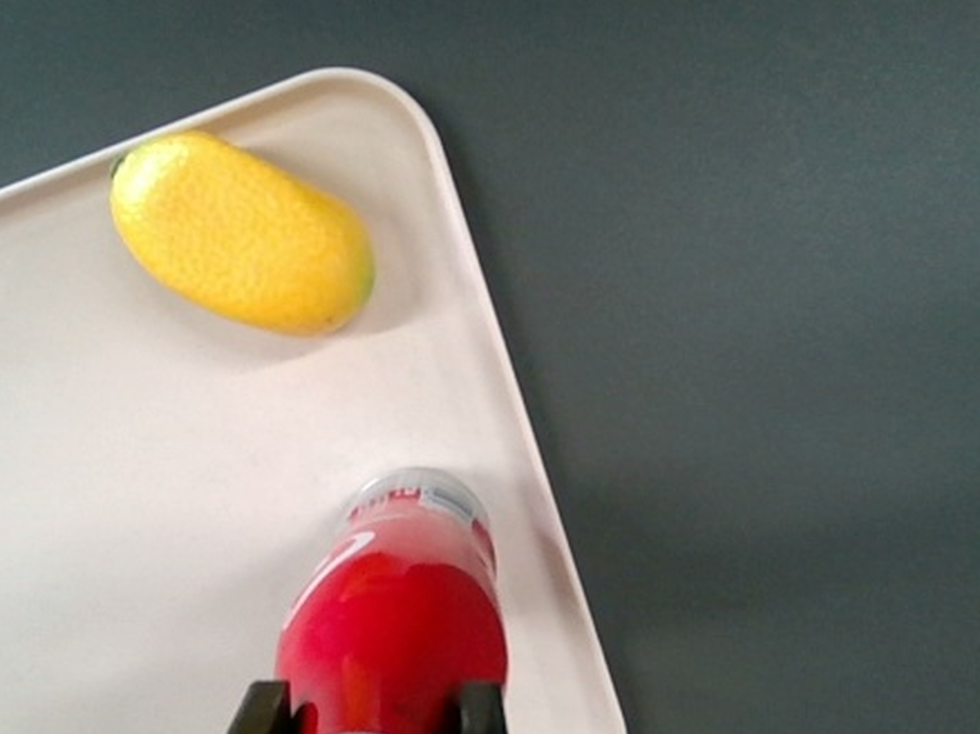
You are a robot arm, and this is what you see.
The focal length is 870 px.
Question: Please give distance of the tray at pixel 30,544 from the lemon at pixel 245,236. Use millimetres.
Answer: About 146mm.

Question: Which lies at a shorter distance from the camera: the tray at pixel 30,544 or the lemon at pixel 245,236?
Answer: The lemon.

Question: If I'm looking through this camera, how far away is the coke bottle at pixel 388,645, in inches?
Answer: About 6.0in.

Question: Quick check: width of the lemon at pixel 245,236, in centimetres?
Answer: About 4.6cm.

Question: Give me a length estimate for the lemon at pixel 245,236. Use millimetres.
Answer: About 84mm.

